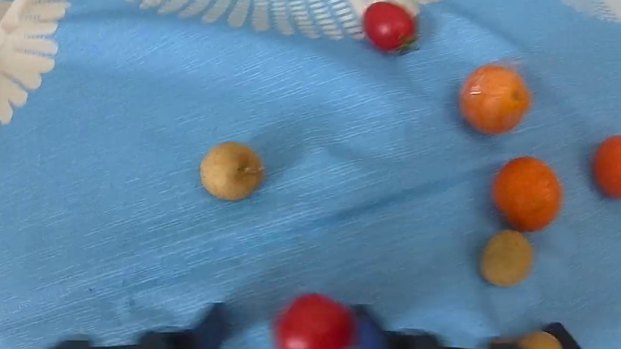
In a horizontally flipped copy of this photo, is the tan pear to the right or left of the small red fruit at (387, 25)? Right
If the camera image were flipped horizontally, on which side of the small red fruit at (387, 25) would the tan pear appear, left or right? Right
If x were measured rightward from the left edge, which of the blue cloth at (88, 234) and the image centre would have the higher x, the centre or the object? The centre
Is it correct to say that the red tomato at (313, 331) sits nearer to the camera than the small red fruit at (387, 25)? Yes
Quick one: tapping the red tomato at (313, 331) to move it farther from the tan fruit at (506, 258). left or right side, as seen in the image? Right
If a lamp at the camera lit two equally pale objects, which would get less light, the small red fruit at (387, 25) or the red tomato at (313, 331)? The small red fruit
